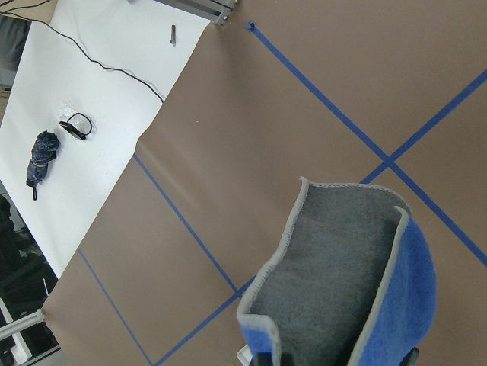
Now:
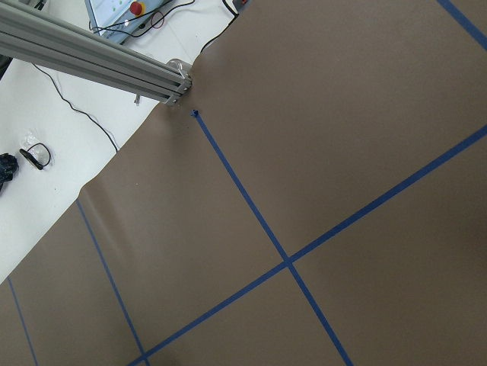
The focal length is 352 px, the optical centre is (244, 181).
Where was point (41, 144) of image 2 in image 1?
[79, 114]
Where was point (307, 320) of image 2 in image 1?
[421, 217]
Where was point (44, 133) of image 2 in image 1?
[79, 101]
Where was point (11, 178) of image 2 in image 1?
[55, 156]
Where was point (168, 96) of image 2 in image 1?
[219, 12]
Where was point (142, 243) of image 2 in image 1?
[215, 181]
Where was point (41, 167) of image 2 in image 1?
[84, 136]
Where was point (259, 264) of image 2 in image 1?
[354, 171]
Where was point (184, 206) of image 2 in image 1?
[256, 131]
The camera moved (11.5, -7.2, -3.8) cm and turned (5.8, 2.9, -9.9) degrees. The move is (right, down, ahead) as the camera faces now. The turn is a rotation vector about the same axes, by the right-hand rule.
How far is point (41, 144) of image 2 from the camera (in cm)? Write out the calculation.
In image 1: (79, 114)
Lens distortion: small
Corrected for the turn = (79, 114) rotated by (-5.8, -2.9, 9.9) degrees = (71, 120)
Disparity in x = 71 - 41 = 30 px
Pixels from centre = 71 - 244 = -173 px
Depth = (focal length × move right - pixels from centre × move ahead) / disparity = (352 × 11.5 - (-173) × (-3.8)) / 30 = (4048 - 657.4) / 30 = 3390.6 / 30 = 113.0 cm
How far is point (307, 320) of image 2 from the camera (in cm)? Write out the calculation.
In image 1: (421, 217)
Lens distortion: small
Corrected for the turn = (421, 217) rotated by (-5.8, -2.9, 9.9) degrees = (391, 281)
Disparity in x = 391 - 307 = 84 px
Pixels from centre = 391 - 244 = 147 px
Depth = (focal length × move right - pixels from centre × move ahead) / disparity = (352 × 11.5 - 147 × (-3.8)) / 84 = (4048 - (-558.6)) / 84 = 4606.6 / 84 = 54.8 cm
